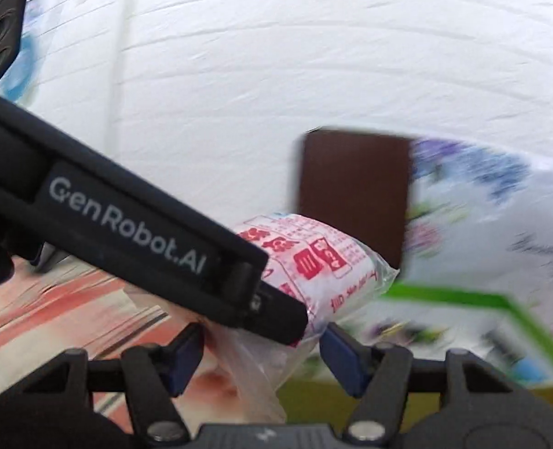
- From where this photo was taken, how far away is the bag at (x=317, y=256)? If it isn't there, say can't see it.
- That's 5.7 in.
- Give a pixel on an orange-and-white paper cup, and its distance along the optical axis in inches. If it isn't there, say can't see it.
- can't see it
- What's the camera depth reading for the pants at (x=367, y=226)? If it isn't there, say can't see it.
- can't see it
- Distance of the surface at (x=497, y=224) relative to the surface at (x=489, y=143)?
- It comes to 4.6 in.
